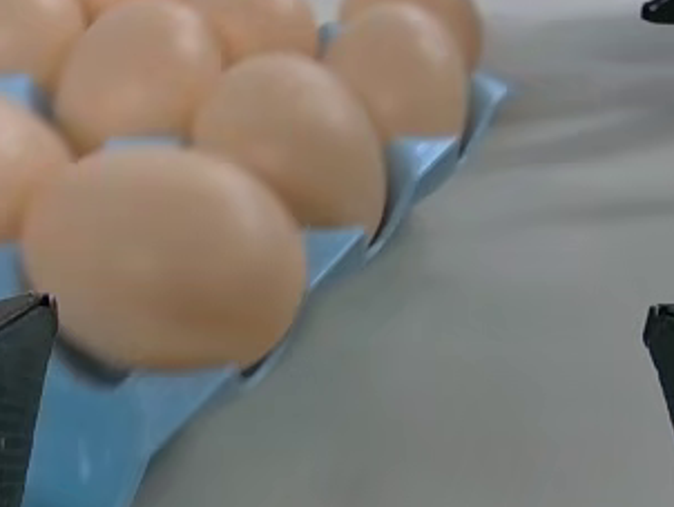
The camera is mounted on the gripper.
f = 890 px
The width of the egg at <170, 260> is 0.049m.
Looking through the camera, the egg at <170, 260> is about 0.145m away.
